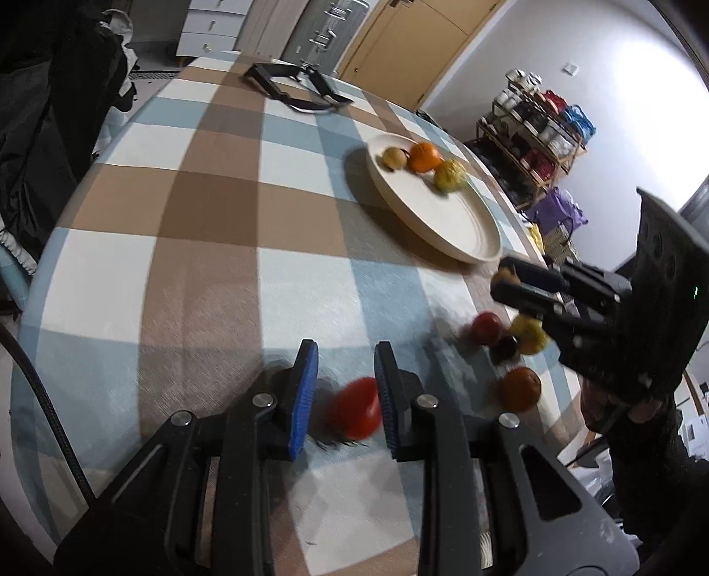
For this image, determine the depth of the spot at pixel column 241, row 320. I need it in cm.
about 13.5 centimeters
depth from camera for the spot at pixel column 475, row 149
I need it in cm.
about 162.1 centimeters
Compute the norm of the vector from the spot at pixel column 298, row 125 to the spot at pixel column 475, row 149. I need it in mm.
about 1809 millimeters
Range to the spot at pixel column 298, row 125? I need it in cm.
about 27.1 centimeters
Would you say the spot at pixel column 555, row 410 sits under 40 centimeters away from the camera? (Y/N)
Y
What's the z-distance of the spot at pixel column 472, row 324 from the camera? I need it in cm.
about 20.9 centimeters
